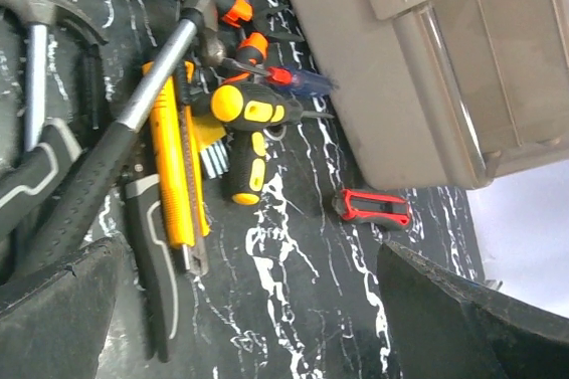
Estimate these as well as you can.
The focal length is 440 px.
how far left or right do the fingers have to go to be in line with the yellow utility knife at (x=173, y=173)

It's 4.5 cm to the left.

What is the fingertip distance to the yellow-and-black screwdriver at (x=249, y=152)?

Roughly 15.6 cm.

How far is the yellow utility knife at (x=173, y=173) in front of your fingers, counting only the gripper's forward direction?

Estimated 9.0 cm.

